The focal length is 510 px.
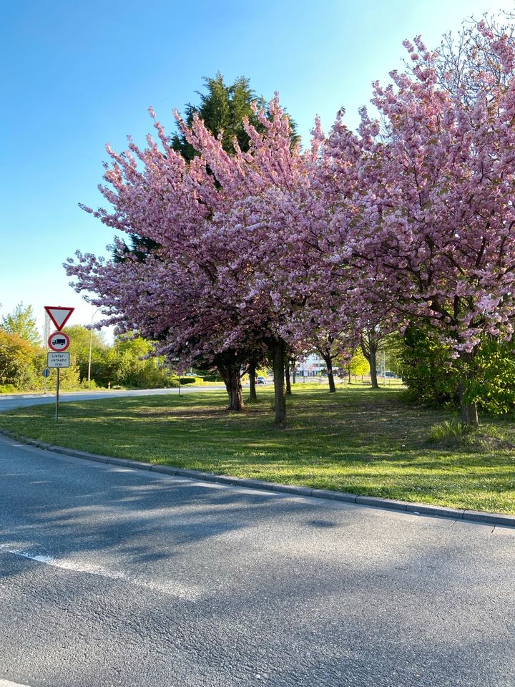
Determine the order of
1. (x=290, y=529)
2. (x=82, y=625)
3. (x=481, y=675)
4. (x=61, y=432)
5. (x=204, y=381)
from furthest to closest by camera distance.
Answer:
(x=204, y=381) > (x=61, y=432) > (x=290, y=529) > (x=82, y=625) > (x=481, y=675)

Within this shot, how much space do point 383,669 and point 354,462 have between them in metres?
6.65

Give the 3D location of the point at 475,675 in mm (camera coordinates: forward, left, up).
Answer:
(2795, -1187, -1810)

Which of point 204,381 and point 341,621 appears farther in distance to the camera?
point 204,381

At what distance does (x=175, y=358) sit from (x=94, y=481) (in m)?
8.43

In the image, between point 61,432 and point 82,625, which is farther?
point 61,432

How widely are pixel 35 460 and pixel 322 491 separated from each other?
5687mm

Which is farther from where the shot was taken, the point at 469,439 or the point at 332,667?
the point at 469,439

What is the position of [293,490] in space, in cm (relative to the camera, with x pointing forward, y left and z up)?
(704, -50, -202)

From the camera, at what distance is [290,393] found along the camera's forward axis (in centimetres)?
3256

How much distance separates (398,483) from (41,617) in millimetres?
5309

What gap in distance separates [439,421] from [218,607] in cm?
1327

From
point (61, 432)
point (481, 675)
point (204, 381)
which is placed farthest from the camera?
point (204, 381)

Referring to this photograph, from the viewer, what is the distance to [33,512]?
595 cm

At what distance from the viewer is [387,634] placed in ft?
10.6

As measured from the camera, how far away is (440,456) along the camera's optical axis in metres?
10.1

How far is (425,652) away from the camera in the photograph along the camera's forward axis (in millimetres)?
3031

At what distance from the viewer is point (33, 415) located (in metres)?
18.5

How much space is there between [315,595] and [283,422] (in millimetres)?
11676

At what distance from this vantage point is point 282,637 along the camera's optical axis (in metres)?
3.18

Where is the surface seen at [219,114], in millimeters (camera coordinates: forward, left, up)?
(20328, 1516, 9055)

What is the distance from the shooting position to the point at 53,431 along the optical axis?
13.3 m

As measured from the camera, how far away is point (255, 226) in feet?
36.0
